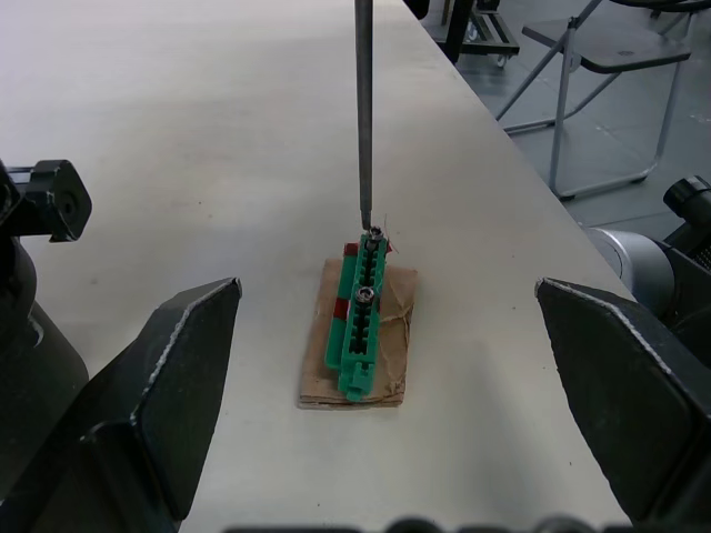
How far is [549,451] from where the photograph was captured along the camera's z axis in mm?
101

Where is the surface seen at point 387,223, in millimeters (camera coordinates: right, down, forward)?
(11, -14, 154)

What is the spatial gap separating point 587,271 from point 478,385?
2.29 inches

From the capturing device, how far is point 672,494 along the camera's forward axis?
61 millimetres

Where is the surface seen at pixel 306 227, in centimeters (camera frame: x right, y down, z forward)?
(-1.7, -1.3, 15.3)

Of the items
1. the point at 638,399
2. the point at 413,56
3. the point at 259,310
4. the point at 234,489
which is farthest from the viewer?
the point at 413,56

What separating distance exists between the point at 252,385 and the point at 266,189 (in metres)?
0.082

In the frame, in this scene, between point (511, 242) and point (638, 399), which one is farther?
point (511, 242)

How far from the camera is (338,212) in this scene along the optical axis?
0.158 meters

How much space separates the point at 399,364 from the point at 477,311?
31 millimetres

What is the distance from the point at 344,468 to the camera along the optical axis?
9.9cm

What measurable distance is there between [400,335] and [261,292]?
44 mm

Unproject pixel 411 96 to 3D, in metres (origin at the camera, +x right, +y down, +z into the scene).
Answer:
(0.029, -0.085, 0.221)

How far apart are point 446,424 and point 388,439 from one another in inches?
0.58

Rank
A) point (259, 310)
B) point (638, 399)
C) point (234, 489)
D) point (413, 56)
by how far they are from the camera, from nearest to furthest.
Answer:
point (638, 399) < point (234, 489) < point (259, 310) < point (413, 56)

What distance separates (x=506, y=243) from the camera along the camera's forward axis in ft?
0.485

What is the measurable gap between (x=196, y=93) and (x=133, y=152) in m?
0.054

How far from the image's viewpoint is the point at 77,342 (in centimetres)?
12.0

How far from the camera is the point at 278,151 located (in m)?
0.184

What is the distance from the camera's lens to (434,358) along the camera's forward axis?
0.388 feet

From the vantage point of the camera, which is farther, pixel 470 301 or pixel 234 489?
pixel 470 301

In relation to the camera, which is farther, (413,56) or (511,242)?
(413,56)

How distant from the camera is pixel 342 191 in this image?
6.55 inches
